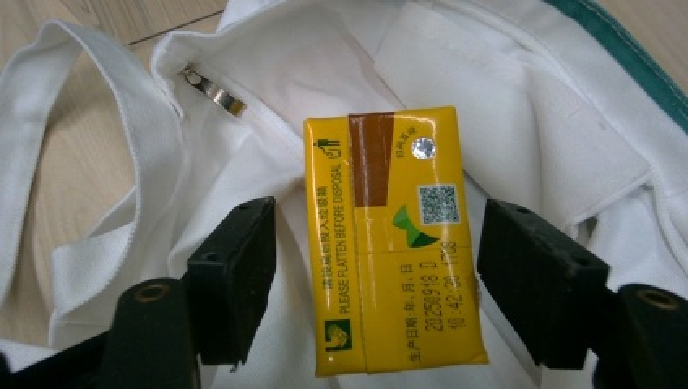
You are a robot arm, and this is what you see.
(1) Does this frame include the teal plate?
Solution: No
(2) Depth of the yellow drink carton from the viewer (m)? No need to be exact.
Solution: 0.08
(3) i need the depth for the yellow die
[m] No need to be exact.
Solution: Yellow die not found
